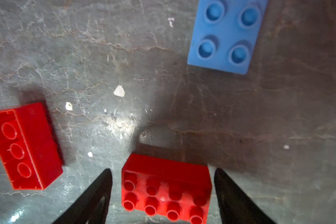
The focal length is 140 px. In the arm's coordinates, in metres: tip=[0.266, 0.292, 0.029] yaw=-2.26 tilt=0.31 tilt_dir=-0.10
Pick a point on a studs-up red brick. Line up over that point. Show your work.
Studs-up red brick: at (167, 189)
Where the gripper would land: (164, 177)
Gap right in the image ≈ 0.003 m
Gap up in the image ≈ -0.007 m
Image right, in the arm's axes = (cos(yaw), sin(yaw)) = (cos(-2.26), sin(-2.26)) = (-0.636, -0.772)
Image up, in the arm's axes = (-sin(yaw), cos(yaw)) = (0.772, -0.636)
Move = gap right × image right + gap up × image up = 0.003 × (-0.636, -0.772) + (-0.007) × (0.772, -0.636) = (-0.007, 0.002) m
Goal = tip + move = (0.266, 0.292) + (-0.007, 0.002) = (0.259, 0.294) m
Distance to move = √((-0.007)² + 0.002²) = 0.007 m
Lined up before the move (within 0.02 m)? 0.007 < 0.02, so yes
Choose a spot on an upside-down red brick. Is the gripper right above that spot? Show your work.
Upside-down red brick: at (24, 147)
Where the gripper would land: (164, 177)
Gap right in the image ≈ -0.110 m
Gap up in the image ≈ 0.013 m
Image right, in the arm's axes = (cos(yaw), sin(yaw)) = (cos(-2.26), sin(-2.26)) = (-0.636, -0.772)
Image up, in the arm's axes = (-sin(yaw), cos(yaw)) = (0.772, -0.636)
Move = gap right × image right + gap up × image up = -0.110 × (-0.636, -0.772) + 0.013 × (0.772, -0.636) = (0.080, 0.077) m
Goal = tip + move = (0.266, 0.292) + (0.080, 0.077) = (0.346, 0.369) m
Distance to move = √(0.080² + 0.077²) = 0.111 m
Lined up (within 0.02 m)? 0.111 ≥ 0.02, so no
